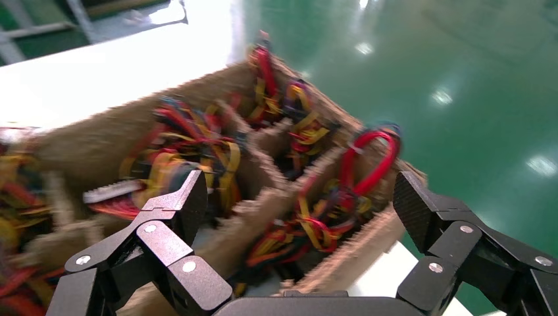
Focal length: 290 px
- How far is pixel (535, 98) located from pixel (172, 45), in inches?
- 87.0in.
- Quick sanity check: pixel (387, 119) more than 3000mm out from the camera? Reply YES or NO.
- NO.
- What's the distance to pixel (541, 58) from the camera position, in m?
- 2.153m.
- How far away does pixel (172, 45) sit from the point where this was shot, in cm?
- 87.2cm.
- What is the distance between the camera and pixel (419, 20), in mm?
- 2407mm.
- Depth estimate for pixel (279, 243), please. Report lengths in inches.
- 12.4in.
